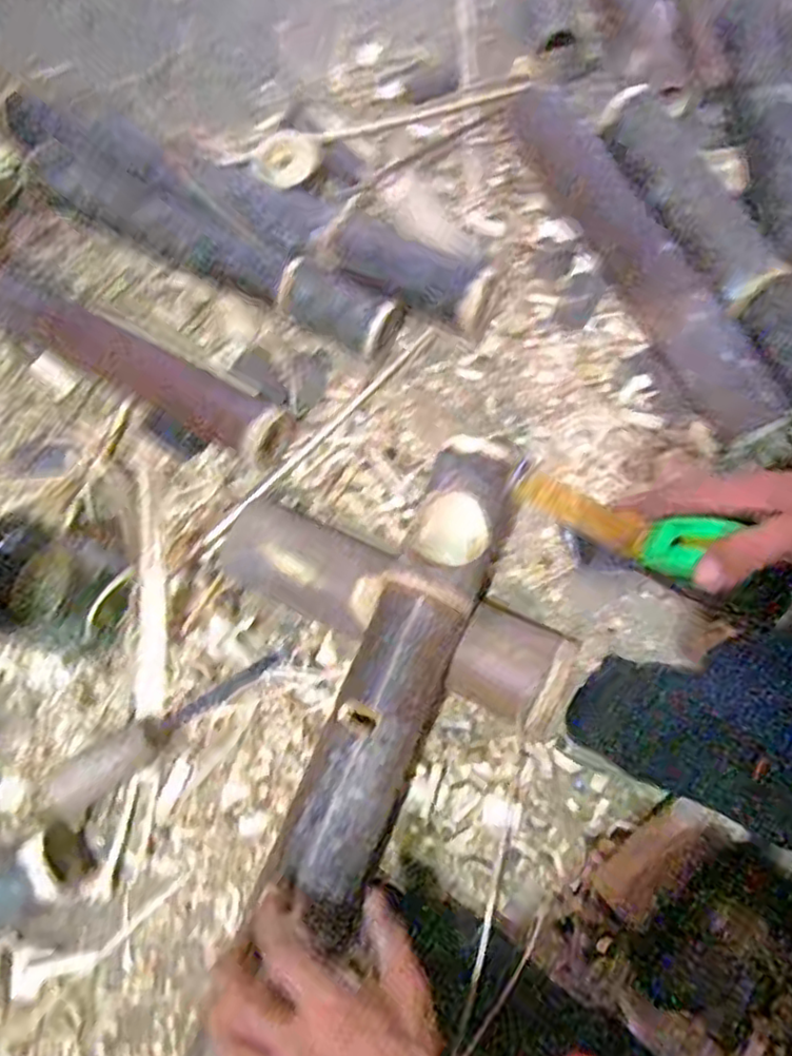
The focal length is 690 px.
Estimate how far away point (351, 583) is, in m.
0.569
